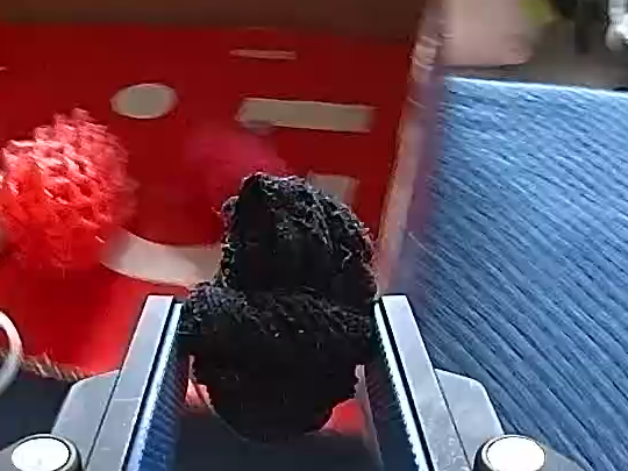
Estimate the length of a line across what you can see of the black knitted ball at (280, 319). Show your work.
True size ≈ 4.3 cm
Opposite edges: (238, 432), (327, 196)
Size in the image = √((327 − 238)² + (432 − 196)²) = 252 px
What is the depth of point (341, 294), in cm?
11.3
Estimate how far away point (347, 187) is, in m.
0.320
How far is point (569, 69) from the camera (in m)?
1.619
